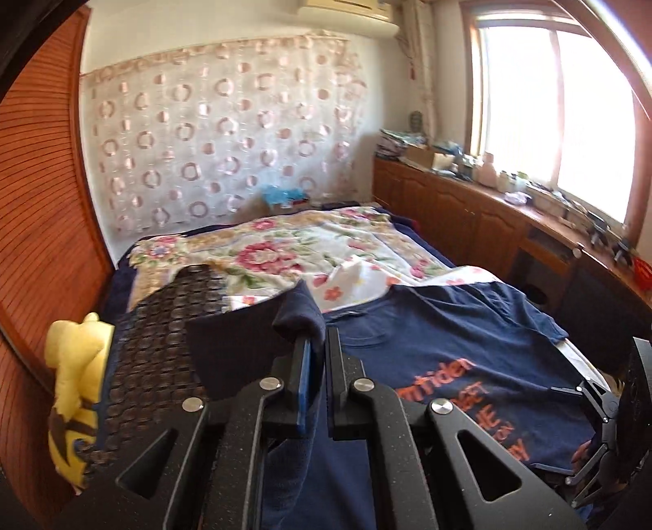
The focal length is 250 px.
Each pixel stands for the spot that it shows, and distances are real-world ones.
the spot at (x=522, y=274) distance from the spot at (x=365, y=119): 1.7 metres
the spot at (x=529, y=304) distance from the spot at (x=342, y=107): 2.0 metres
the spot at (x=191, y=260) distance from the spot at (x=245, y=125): 1.2 metres
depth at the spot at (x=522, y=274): 1.2 metres
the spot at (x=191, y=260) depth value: 1.0 metres
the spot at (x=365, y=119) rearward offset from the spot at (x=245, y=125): 0.3 metres
